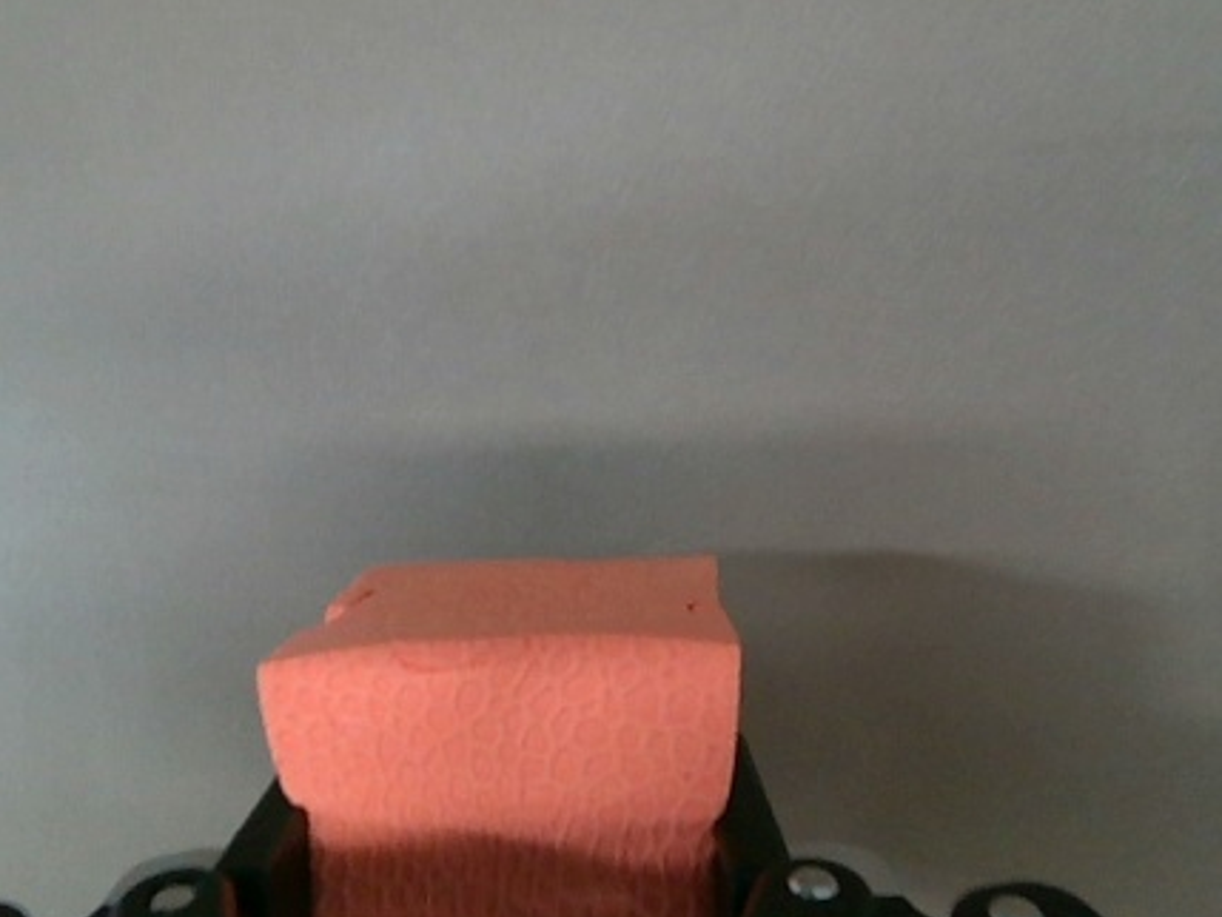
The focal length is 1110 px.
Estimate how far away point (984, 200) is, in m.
0.214
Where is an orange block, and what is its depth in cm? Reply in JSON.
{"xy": [505, 739], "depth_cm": 12.8}
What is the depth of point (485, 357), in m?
0.271
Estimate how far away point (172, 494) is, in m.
0.327
